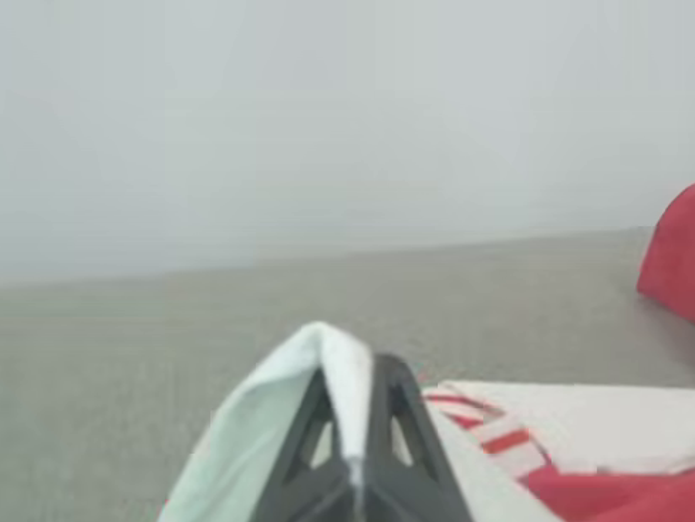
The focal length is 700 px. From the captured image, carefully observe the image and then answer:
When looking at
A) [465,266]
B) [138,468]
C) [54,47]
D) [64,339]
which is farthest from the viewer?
[54,47]

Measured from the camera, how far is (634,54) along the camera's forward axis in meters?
0.571

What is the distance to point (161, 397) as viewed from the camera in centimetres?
26.5

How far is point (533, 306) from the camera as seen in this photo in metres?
0.342

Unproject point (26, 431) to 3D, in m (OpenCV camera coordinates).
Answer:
(-0.117, 0.062, 0.245)

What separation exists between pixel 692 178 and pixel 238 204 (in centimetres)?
40.7

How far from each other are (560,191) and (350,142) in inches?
7.64

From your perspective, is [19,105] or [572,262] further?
[19,105]

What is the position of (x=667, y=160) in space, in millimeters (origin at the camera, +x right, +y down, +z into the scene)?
(280, -87, 620)

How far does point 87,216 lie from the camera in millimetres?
509

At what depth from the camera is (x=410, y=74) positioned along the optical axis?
0.531 metres

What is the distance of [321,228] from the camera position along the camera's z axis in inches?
22.07

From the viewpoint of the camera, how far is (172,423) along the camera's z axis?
0.250 metres

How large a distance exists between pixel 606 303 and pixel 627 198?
312 millimetres

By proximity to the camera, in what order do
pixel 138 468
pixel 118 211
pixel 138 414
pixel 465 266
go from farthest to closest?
pixel 118 211, pixel 465 266, pixel 138 414, pixel 138 468

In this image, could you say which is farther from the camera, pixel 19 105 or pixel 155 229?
pixel 155 229

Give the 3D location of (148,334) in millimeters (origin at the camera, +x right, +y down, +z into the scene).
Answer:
(-89, 33, 308)

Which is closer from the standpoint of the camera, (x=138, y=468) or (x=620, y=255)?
(x=138, y=468)

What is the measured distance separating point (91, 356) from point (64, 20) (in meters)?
0.262

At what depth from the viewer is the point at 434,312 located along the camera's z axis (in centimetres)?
33.4

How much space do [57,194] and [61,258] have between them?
0.160 ft

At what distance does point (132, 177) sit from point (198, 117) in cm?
6.3

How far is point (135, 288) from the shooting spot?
0.355m
